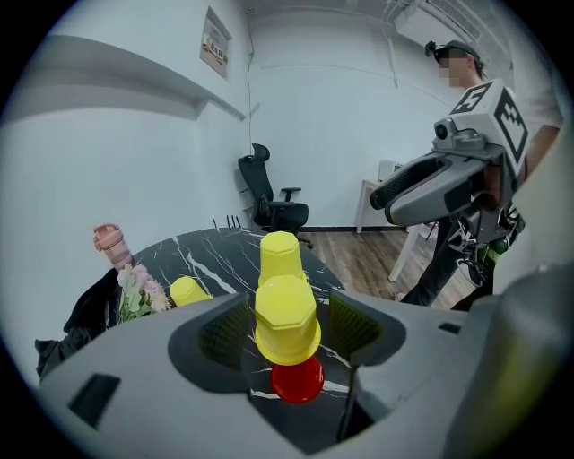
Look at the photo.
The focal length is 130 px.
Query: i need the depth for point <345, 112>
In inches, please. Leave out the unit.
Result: 46.6
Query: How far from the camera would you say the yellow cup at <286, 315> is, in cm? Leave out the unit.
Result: 8.2
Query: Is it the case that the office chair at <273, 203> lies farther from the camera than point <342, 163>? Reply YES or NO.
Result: NO
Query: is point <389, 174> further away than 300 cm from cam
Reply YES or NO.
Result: NO
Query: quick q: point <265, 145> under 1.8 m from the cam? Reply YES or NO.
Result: YES
